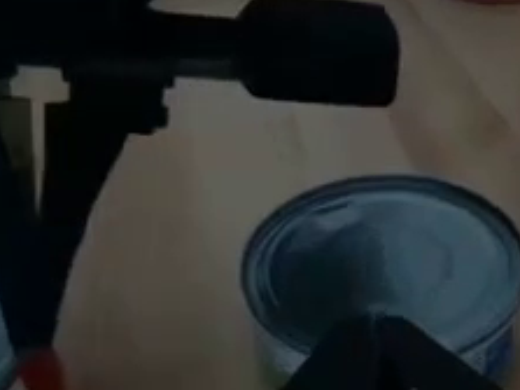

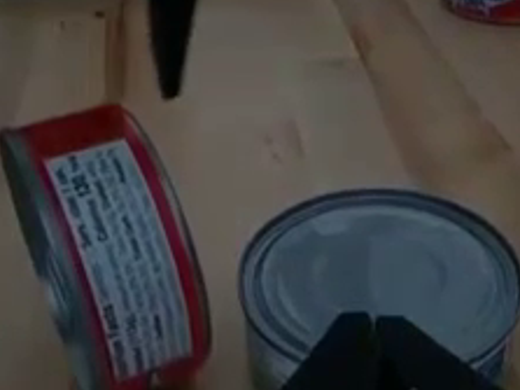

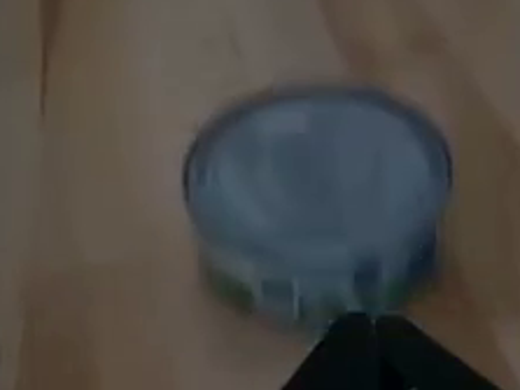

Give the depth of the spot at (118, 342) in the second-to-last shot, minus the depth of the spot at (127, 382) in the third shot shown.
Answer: -32 mm
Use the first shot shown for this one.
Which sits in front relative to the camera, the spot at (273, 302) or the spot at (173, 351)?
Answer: The spot at (273, 302)
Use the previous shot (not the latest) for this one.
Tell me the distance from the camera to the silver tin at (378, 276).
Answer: About 230 mm
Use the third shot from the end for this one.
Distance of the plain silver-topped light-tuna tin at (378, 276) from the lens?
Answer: About 224 mm
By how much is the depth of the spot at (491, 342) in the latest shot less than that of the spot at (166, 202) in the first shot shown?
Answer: 101 mm
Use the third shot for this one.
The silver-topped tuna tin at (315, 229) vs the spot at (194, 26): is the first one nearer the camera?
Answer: Yes
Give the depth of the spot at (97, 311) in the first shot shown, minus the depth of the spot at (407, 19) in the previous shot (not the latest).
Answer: -196 mm
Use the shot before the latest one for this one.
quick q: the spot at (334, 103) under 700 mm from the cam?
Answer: Yes
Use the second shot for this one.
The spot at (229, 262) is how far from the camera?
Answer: About 290 mm
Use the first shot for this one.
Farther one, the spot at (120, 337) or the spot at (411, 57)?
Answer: The spot at (411, 57)
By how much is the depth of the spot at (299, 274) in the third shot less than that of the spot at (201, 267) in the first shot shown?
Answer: 68 mm
